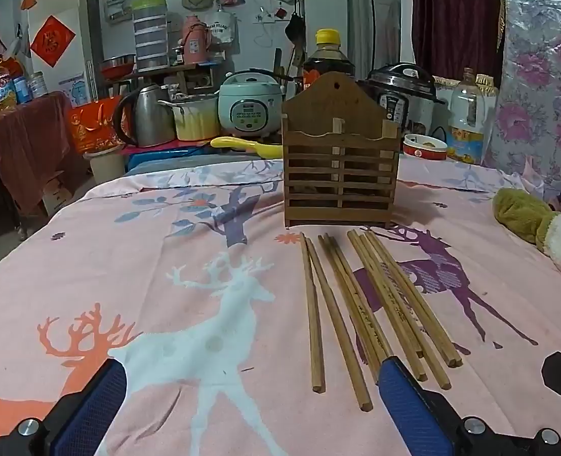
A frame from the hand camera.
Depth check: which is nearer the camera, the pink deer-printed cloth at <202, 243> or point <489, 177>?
pink deer-printed cloth at <202, 243>
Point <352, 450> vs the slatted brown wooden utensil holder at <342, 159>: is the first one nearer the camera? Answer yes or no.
Yes.
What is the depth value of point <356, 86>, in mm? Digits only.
384
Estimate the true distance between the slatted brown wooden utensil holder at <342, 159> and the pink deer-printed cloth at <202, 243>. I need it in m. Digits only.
0.190
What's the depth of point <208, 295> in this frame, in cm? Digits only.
25.8
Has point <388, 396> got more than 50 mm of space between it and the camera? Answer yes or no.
Yes.
